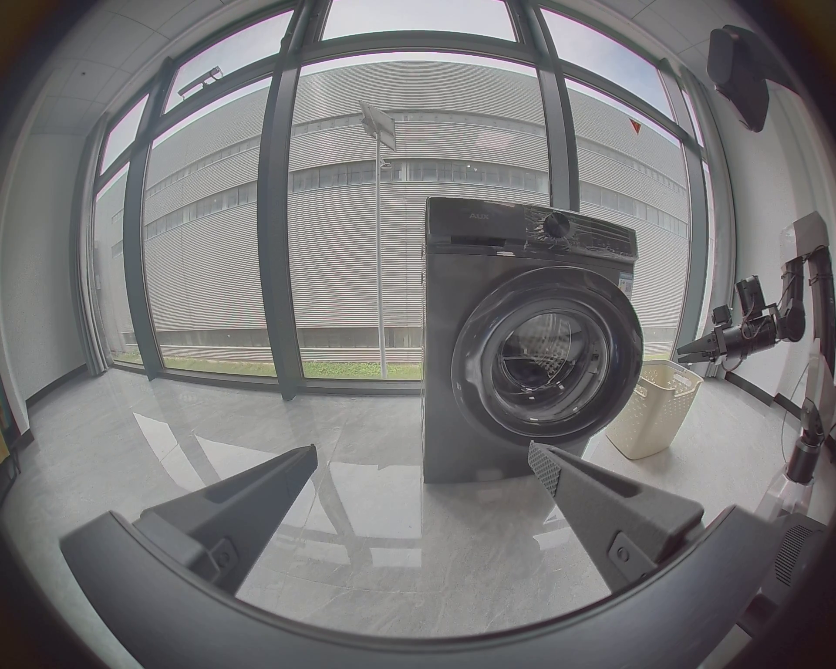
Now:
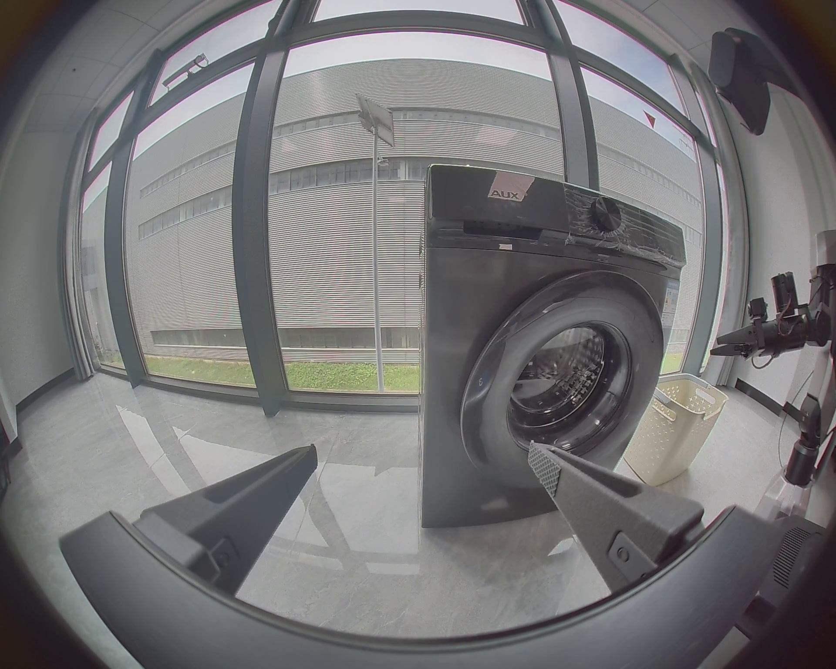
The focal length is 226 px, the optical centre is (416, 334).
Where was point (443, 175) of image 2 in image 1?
[437, 203]
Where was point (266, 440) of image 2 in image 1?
[283, 422]
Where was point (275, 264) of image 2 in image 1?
[289, 263]
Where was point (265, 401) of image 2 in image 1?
[282, 387]
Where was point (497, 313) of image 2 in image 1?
[477, 299]
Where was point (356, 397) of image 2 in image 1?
[365, 383]
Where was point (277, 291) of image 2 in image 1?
[296, 288]
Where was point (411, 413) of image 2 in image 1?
[414, 395]
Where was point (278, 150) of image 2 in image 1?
[295, 162]
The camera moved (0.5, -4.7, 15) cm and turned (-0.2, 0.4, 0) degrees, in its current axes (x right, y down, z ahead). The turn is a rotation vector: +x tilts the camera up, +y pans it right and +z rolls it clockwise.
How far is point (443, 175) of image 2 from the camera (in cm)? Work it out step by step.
Same point in image 1: (437, 203)
Lens distortion: too large to triangulate
Depth ≈ 27.5 cm
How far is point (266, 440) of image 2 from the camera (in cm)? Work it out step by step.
Same point in image 1: (283, 422)
Lens distortion: too large to triangulate
Depth ≈ 82.0 cm
